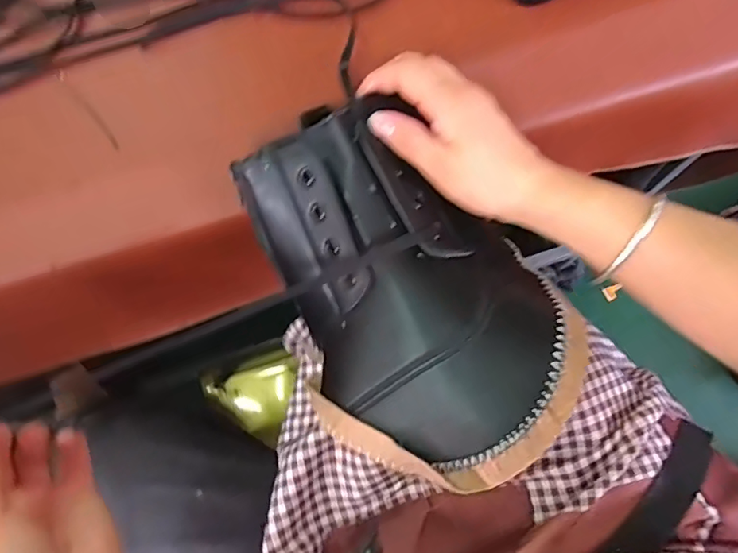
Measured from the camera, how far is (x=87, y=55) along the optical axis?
0.377 m

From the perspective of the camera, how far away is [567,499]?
0.317m

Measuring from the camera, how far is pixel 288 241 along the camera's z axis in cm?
33.3

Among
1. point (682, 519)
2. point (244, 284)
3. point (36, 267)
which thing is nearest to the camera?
point (682, 519)

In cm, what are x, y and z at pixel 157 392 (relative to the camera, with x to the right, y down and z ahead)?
(-35.7, 19.6, 92.1)

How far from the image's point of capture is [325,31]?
372 mm

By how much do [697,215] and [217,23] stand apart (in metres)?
0.334

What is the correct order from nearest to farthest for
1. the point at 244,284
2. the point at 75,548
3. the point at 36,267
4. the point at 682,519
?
the point at 75,548 → the point at 682,519 → the point at 36,267 → the point at 244,284

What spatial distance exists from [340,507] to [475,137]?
260mm

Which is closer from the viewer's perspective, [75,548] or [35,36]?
[75,548]

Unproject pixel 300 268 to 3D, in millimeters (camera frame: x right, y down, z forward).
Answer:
(-43, -5, 337)

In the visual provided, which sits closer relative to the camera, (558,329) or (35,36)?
(558,329)

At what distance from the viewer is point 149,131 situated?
36.7 cm

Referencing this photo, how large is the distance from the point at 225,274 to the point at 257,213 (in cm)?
8.1

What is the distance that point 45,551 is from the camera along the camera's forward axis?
255mm

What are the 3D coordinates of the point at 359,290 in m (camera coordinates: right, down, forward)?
(-0.006, 0.008, 0.315)

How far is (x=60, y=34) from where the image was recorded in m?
0.383

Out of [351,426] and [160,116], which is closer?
[351,426]

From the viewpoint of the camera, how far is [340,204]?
1.022ft

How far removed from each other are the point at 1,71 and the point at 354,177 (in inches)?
10.30

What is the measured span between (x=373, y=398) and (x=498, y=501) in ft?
0.388

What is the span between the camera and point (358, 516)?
0.366m

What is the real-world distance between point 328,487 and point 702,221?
28.6cm
